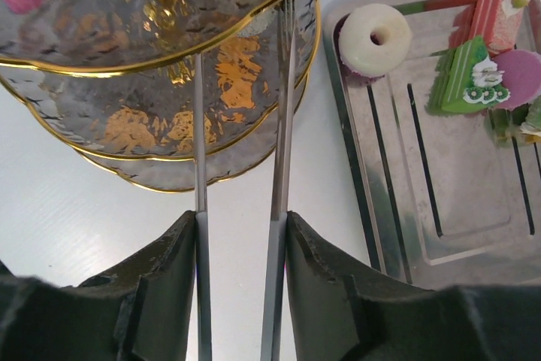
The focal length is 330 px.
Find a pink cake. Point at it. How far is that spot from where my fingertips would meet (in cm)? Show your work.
Where the fingertips would meet: at (242, 217), depth ≈ 14.9 cm
Pink cake: at (525, 67), depth ≈ 30.5 cm
Ahead = object depth - fingertip depth = 30.5 - 14.9 = 15.6 cm
Right of the fingertips ≈ 26.8 cm
Down from the fingertips ≈ -12.5 cm
Distance = √(ahead² + right² + down²) = √(15.6² + 26.8² + (-12.5)²) = 33.4 cm
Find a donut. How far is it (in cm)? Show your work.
Position in the image: (375, 35)
Edges: (343, 26), (406, 54)
Apparent span = √((406 - 343)² + (54 - 26)²) = 69 px
Physical span ≈ 6.6 cm
Depth = focal length · physical span / apparent span = 330 · 6.6 / 69 = 31.6 cm
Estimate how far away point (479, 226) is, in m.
0.348
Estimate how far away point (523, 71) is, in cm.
30.7
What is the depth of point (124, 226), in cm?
31.7
